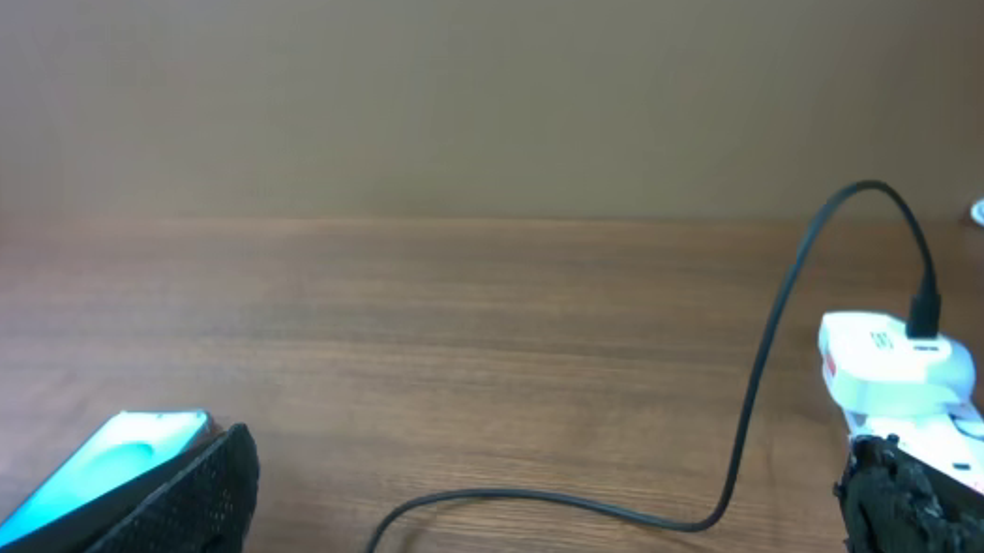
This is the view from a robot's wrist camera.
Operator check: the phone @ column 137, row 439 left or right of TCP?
left
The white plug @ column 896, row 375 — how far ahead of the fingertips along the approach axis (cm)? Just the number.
18.8
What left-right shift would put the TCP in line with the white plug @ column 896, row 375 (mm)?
right by 180
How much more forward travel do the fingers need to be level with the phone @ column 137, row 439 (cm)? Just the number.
20.6
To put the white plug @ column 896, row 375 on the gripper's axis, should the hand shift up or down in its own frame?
down
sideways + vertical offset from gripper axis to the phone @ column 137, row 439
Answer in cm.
left by 24.9, then down by 18.8
